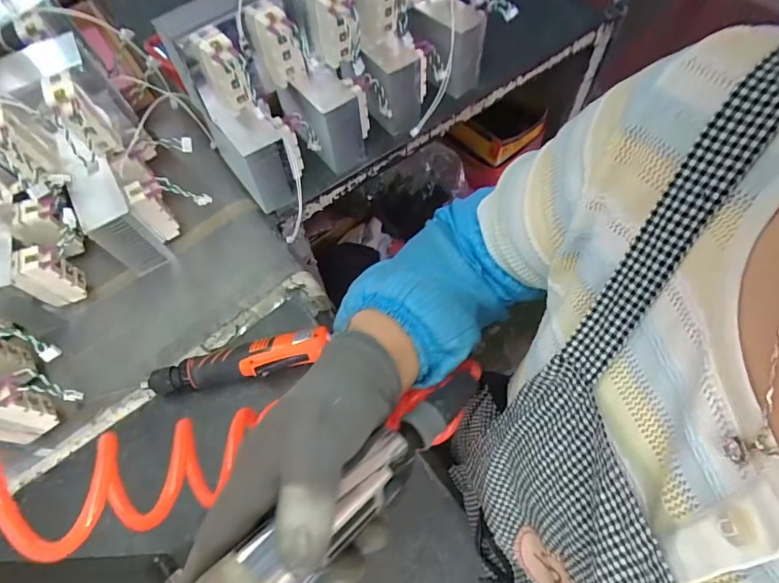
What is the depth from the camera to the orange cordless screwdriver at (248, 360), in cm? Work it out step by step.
Edge pixels: (145, 383), (326, 342)
Actual span across the line of sight ≈ 24.6 cm
Span in the image = √((326 − 145)² + (383 − 342)²) = 186 px
Focal length ≈ 450 px
Distance = focal length × actual span / span in the image = 450 × 24.6 / 186 = 59.5 cm
